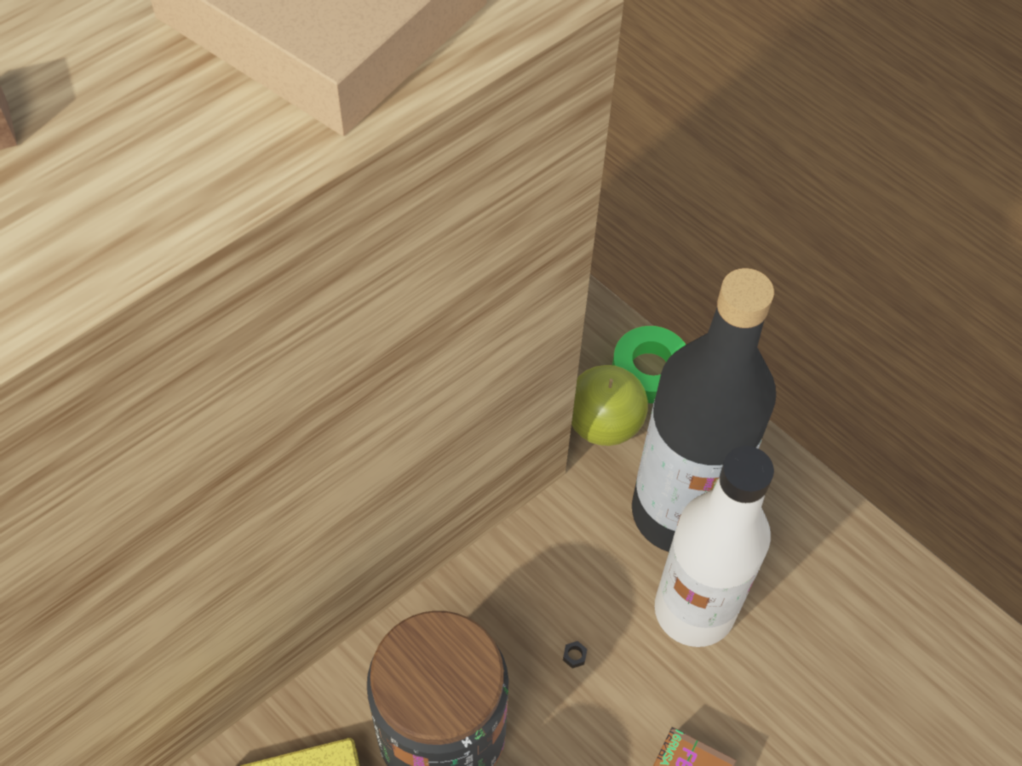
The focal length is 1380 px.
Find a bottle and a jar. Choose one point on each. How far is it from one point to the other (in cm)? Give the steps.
Bottle: at (716, 552), depth ≈ 87.1 cm
Jar: at (439, 693), depth ≈ 84.6 cm
Gap across the image ≈ 19.3 cm
Depth gap = 87.1 - 84.6 = 2.5 cm
Distance = sqrt(gap across the image^2 + depth gap^2) = sqrt(19.3^2 + 2.5^2) = 19.5 cm
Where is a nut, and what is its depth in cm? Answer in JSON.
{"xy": [576, 647], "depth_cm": 99.4}
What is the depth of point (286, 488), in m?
0.760
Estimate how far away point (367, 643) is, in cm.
99.8
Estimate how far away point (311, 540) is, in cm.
83.2
